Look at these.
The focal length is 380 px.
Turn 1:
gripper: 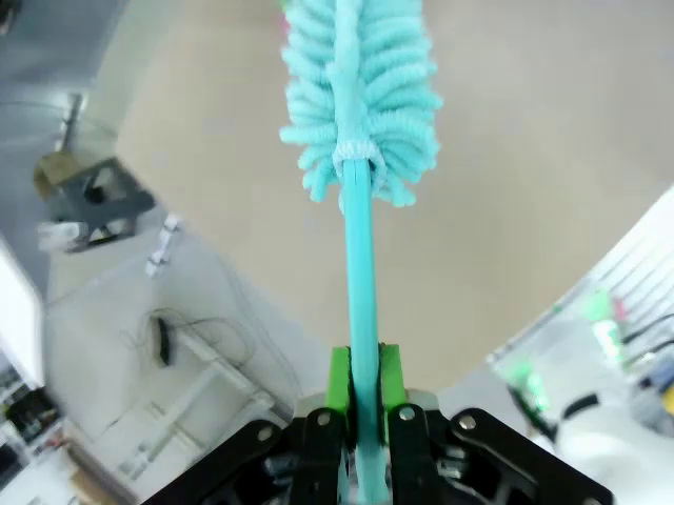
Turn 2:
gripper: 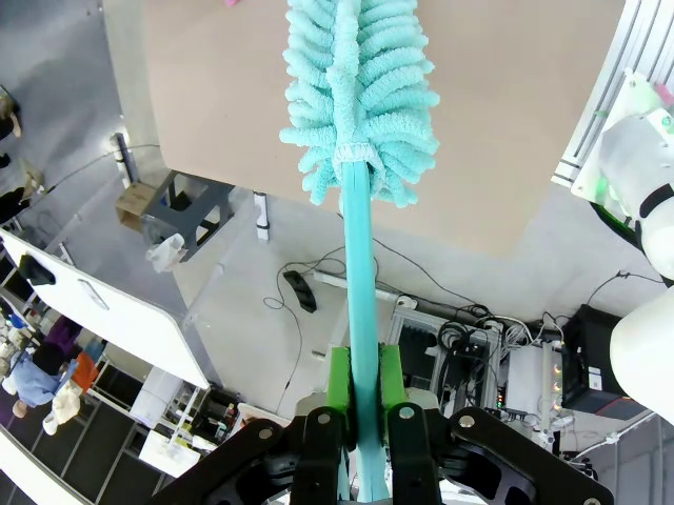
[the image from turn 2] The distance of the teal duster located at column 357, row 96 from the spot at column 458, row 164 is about 15.0 in.
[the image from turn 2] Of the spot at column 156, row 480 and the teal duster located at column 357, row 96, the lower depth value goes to the teal duster located at column 357, row 96.
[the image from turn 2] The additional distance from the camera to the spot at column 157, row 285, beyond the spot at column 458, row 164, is 98.9 in.
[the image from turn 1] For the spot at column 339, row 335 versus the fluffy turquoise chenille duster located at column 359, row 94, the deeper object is the spot at column 339, row 335.
